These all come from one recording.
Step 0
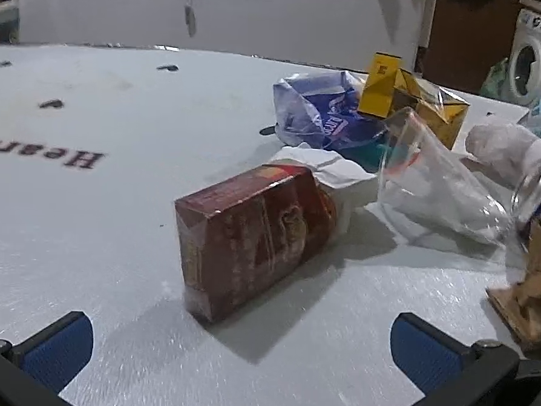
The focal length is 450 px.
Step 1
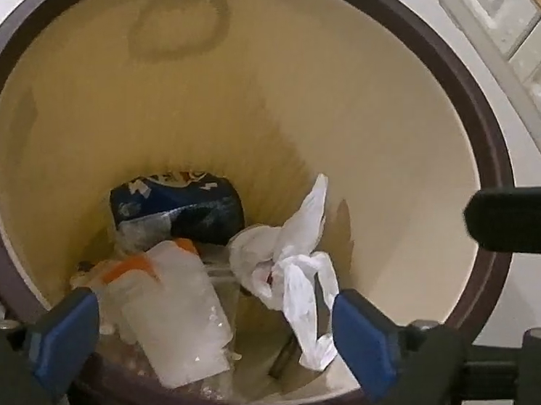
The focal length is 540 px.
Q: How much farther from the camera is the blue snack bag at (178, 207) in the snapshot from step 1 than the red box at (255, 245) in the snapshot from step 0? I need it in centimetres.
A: 20.1 centimetres
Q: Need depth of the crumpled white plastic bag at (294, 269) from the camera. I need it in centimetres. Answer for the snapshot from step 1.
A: 32.6 centimetres
